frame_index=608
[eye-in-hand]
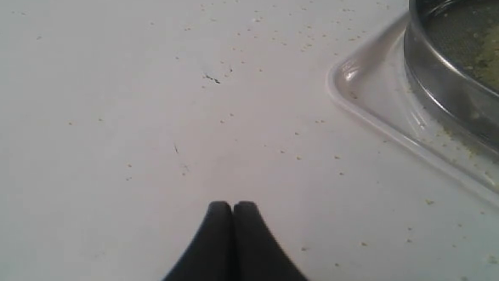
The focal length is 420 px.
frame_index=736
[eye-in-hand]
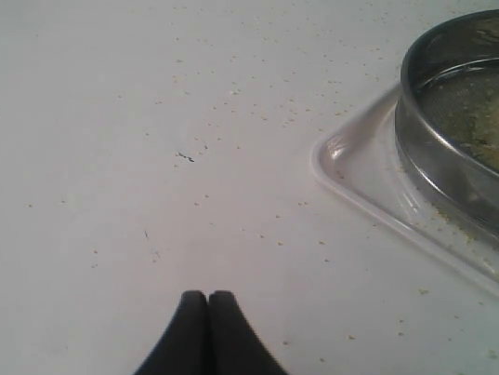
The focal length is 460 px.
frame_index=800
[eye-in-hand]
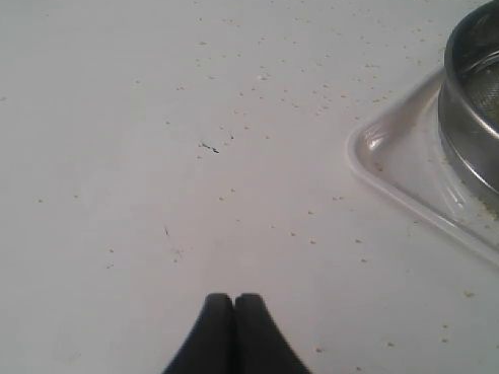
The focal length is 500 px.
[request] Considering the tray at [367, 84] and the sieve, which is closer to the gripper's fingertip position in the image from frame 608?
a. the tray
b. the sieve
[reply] a.
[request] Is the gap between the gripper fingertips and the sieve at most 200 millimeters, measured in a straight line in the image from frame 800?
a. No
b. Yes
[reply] a.
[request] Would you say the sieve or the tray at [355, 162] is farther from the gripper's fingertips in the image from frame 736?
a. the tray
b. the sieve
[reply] b.
